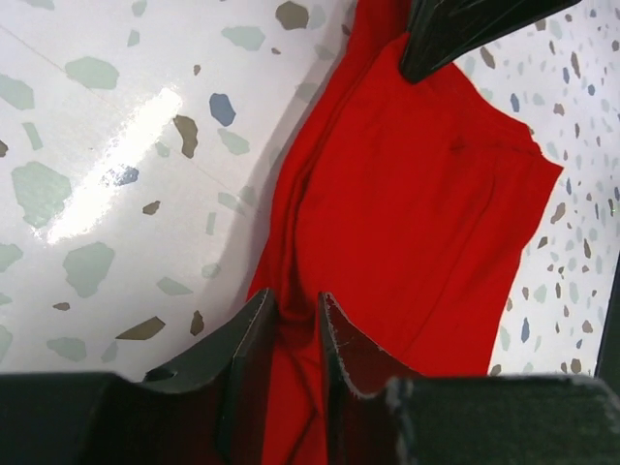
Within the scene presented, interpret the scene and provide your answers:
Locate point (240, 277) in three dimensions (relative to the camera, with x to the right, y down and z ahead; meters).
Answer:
(-0.036, 0.020, 0.180)

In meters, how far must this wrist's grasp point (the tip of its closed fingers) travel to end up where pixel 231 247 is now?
0.05

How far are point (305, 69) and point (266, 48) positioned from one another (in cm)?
2.4

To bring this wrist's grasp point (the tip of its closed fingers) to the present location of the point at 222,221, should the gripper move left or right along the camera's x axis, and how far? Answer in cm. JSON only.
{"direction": "left", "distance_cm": 3.6}

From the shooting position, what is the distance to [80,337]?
0.14 m

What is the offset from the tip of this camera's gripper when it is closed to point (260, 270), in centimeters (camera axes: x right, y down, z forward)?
(-1.8, -0.8, 3.1)

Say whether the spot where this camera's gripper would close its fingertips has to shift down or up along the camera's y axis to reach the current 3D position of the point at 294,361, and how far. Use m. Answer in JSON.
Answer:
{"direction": "down", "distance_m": 0.035}

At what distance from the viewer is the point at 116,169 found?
0.15 meters

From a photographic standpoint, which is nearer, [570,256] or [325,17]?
[325,17]

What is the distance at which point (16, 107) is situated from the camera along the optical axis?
0.14 meters

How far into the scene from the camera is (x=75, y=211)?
0.15 metres

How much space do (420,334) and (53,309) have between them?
188mm

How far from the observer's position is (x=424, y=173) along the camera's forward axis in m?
0.23

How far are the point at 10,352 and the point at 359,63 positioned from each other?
204 mm

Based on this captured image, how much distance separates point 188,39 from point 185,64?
12mm

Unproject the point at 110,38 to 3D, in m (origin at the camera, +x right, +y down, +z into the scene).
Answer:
(-0.086, -0.083, 0.156)

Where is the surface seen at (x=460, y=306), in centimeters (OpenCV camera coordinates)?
(9.5, 4.7, 24.8)

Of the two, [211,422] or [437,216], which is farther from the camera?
[437,216]

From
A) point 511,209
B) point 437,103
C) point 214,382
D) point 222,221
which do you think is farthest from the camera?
point 511,209

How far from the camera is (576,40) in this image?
1.234 feet

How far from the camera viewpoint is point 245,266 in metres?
0.18

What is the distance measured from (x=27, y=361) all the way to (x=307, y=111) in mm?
167

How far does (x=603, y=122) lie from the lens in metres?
0.40

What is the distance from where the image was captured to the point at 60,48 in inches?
5.78

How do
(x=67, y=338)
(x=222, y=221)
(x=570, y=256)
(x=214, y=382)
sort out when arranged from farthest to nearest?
(x=570, y=256) > (x=222, y=221) > (x=67, y=338) > (x=214, y=382)

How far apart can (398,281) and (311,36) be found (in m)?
0.15

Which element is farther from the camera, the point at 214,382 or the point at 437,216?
the point at 437,216
